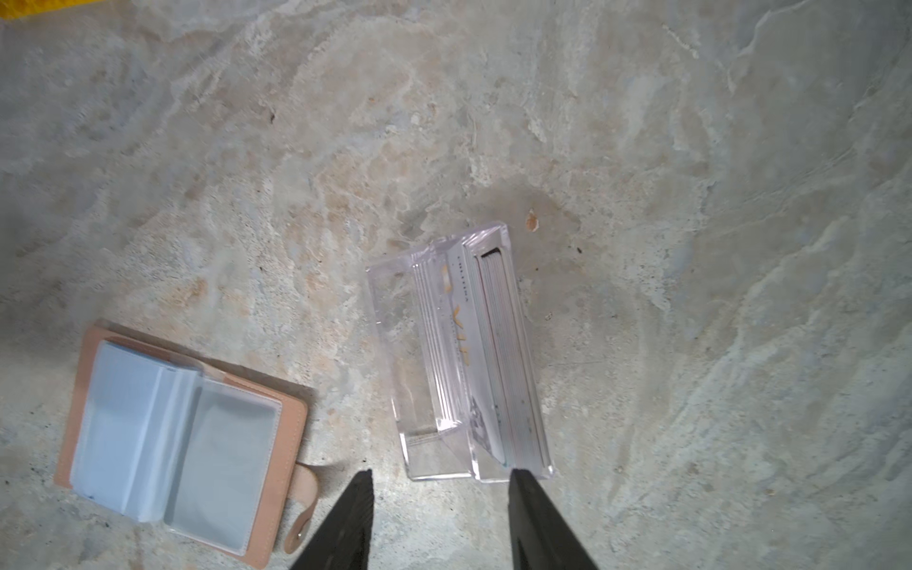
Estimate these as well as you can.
<question>With pixel x increasing to the right, is the dark page near (224, 459)'s x-coordinate minus the image centre's x positive or negative?
Options: positive | negative</question>
<answer>negative</answer>
<question>If someone pokes the left side of the dark page near (224, 459) from the camera's perspective, does it slide closer or farther with respect to the credit cards near (508, 355)?
Options: farther | closer</question>
<answer>closer</answer>
<question>With equal real widths, which would appear wider in the image: the dark page near (224, 459) or the credit cards near (508, 355)?
Options: the credit cards | the dark page</question>
<answer>the credit cards</answer>
<question>Which fits the blank to make this false, closer to or farther from: 'the dark page near (224, 459) is ___ the camera than the credit cards near (508, 355)'?
Options: closer to | farther from</question>
<answer>closer to</answer>
<question>Scrolling through this picture from its lower end, which of the credit cards near (508, 355) or the dark page near (224, 459) do you come across first?
Options: the credit cards | the dark page</question>
<answer>the dark page</answer>
